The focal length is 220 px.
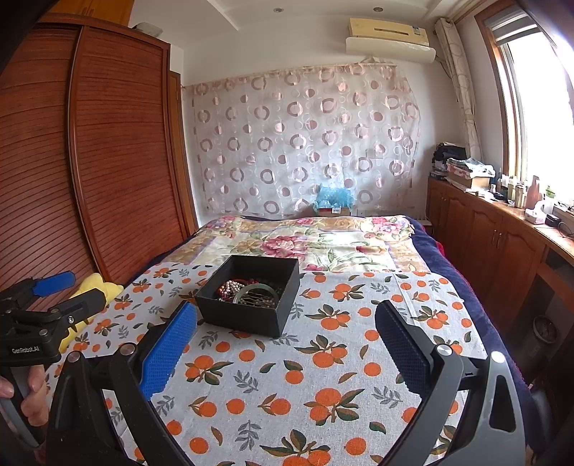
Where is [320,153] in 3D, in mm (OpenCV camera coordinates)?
(329, -832, 1955)

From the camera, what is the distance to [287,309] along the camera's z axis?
1.021 ft

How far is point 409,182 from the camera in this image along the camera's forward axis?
6.054ft

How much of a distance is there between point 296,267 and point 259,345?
0.450ft

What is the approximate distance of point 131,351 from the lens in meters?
0.061

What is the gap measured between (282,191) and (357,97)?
3.939ft

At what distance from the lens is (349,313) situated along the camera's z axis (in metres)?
0.313

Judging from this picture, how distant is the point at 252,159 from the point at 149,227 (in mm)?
1312

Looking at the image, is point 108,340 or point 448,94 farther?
point 448,94

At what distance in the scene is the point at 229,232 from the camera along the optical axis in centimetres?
140.8

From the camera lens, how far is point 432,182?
171.5 cm

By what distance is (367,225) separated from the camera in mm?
1329

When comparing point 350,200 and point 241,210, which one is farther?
point 241,210

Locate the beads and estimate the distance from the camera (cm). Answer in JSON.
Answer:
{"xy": [229, 286], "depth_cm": 35.7}

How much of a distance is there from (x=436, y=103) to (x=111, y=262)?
2791 mm

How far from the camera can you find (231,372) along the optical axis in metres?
0.234

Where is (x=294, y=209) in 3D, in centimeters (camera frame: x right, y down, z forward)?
(8.8, -32.0, 221.0)

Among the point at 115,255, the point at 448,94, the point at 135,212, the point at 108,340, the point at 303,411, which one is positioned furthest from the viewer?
the point at 448,94
